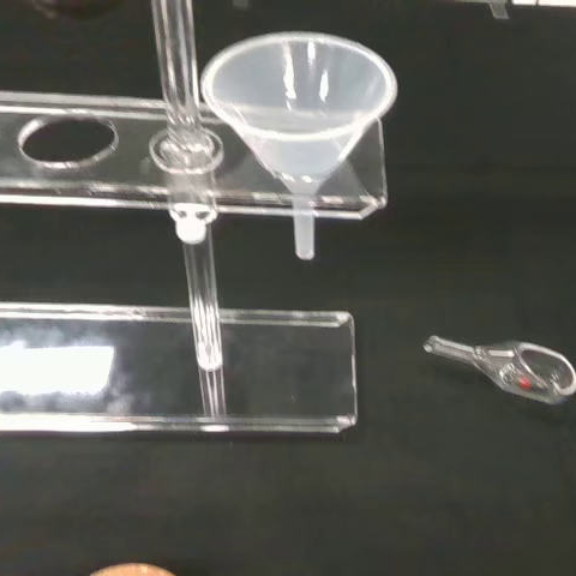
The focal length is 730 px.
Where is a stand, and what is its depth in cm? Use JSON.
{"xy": [77, 366], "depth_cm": 49.3}
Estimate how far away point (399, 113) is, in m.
0.735
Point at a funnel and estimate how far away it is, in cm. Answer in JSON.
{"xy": [301, 95], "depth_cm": 36.7}
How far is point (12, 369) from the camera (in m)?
0.488
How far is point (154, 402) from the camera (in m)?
0.479
